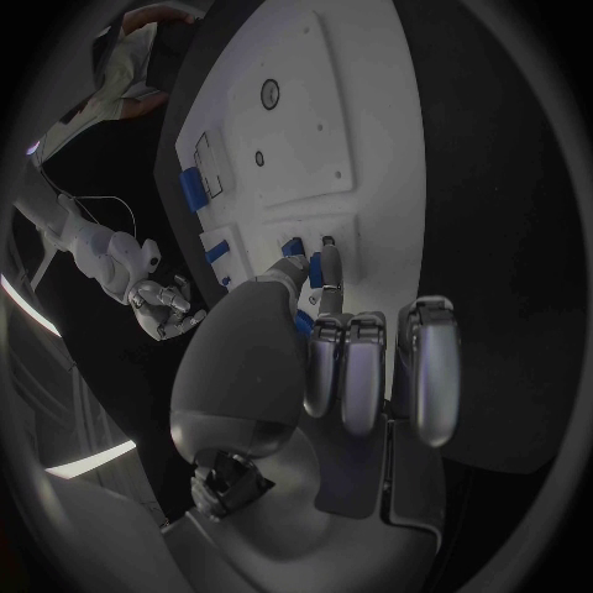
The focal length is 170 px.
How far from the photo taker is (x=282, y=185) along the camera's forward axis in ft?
0.467

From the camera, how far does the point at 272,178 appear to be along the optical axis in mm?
144

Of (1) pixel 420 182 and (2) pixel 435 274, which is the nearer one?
(1) pixel 420 182

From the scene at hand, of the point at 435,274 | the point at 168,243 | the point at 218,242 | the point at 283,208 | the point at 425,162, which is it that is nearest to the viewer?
the point at 425,162

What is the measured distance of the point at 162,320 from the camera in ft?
0.929

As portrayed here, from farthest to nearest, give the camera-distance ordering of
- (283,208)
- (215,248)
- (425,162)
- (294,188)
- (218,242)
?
1. (218,242)
2. (215,248)
3. (283,208)
4. (294,188)
5. (425,162)

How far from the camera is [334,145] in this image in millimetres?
97

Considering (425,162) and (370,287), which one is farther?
(370,287)

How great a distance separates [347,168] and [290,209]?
73 mm

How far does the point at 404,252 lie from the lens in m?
0.112

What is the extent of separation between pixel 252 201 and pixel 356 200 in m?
0.129

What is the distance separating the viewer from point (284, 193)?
0.145 m

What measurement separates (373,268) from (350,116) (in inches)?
3.89

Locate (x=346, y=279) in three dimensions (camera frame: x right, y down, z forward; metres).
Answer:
(0.045, -0.013, 0.151)

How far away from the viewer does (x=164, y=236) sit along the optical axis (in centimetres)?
55.2

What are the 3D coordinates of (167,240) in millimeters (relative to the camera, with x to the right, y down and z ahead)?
(-543, -192, 556)

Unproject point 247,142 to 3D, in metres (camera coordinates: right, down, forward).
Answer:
(-0.051, -0.126, 0.137)

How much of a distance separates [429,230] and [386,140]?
0.193ft

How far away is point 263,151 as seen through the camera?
13.3 cm

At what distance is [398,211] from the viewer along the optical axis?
0.331ft

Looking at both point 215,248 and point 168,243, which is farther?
point 168,243

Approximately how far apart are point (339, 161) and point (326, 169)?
12 millimetres
